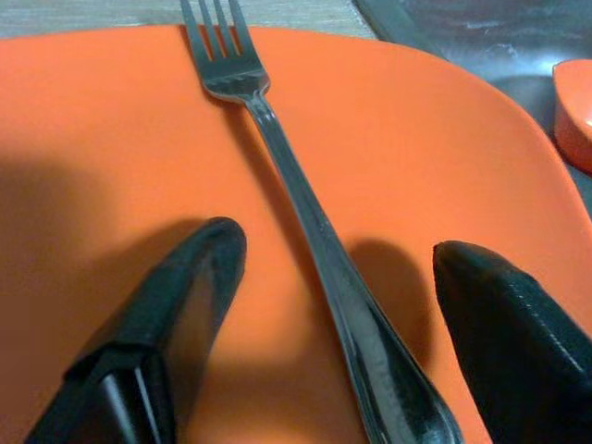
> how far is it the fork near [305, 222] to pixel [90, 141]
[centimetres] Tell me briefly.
About 7.2 cm apart.
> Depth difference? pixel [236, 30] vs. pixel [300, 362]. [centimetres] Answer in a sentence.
Pixel [236, 30] is farther by 5.4 cm.
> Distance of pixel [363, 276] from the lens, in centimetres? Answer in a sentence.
It's roughly 10.9 cm from the lens.
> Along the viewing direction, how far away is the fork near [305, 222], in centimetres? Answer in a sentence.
It's roughly 10.6 cm from the lens.
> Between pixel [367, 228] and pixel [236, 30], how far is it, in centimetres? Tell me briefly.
Best guess: 9.5 cm.
